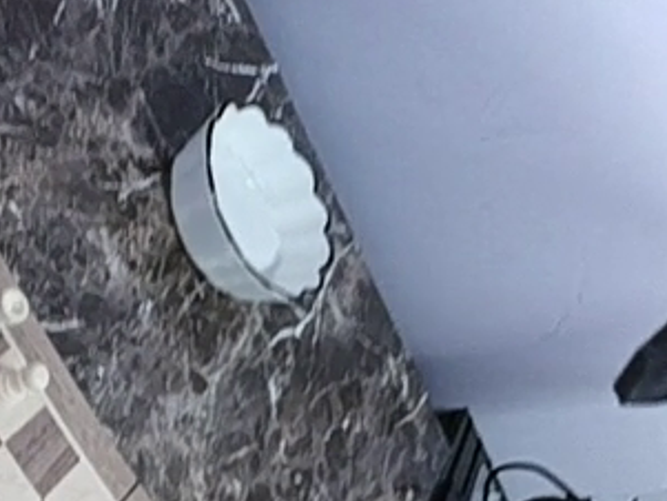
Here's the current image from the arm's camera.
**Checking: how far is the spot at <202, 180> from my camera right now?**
approximately 45.6 centimetres

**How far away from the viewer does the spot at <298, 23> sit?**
approximately 74.0 centimetres

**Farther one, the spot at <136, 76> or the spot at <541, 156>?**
the spot at <541, 156>

